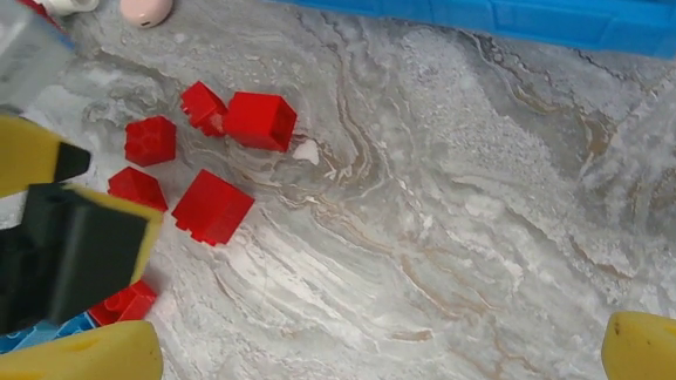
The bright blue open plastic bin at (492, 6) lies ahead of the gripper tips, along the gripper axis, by 23 cm.
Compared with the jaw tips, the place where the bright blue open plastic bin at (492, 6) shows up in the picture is higher.
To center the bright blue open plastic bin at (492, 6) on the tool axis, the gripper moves 7 cm right and 4 cm up.
